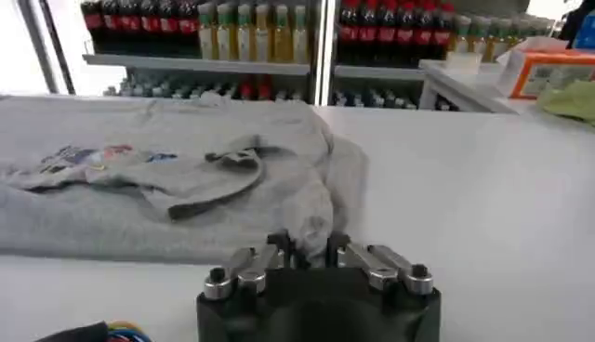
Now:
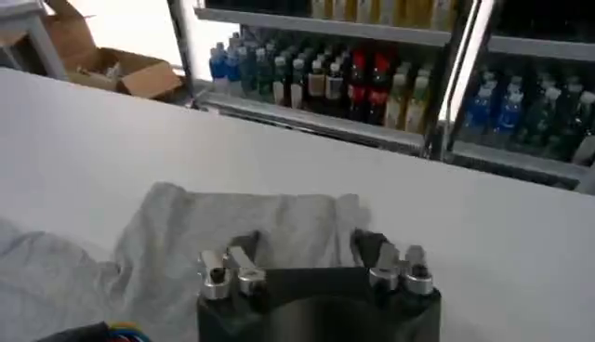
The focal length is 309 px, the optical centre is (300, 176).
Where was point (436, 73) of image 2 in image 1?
[305, 96]
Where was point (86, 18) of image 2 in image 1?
out of view
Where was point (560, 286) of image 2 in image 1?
[378, 130]
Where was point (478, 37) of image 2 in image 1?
[328, 67]
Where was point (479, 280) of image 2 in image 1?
[346, 132]
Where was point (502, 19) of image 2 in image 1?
[339, 55]
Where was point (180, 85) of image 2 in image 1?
hidden
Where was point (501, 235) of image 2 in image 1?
[353, 121]
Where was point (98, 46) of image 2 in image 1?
out of view
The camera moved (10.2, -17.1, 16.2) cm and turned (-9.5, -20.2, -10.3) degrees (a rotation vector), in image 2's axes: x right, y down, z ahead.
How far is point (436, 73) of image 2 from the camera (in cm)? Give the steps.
Match in image 1: (305, 96)
Lens distortion: small
Without the rotation = (305, 96) rotated by (9.5, 20.2, 10.3) degrees = (445, 42)
Disparity in y = 42 − 73 = -31 px
Pixels from centre = 42 − 176 = -134 px
Depth = (focal length × move down − pixels from centre × move ahead) ÷ disparity = (309 × (-17.1) − (-134) × 16.2) ÷ (-31) = (-5283.9 − (-2170.8)) ÷ (-31) = -3113.1 ÷ (-31) = 100.4 cm
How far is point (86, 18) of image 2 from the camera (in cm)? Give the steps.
Match in image 1: out of view, so can't triangulate
Depth by eye ≈ 224.2 cm
